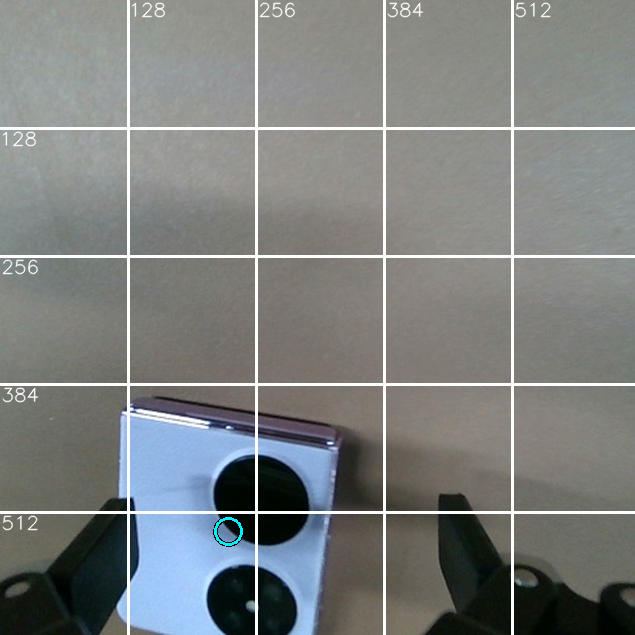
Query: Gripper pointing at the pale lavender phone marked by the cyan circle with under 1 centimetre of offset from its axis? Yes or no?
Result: No
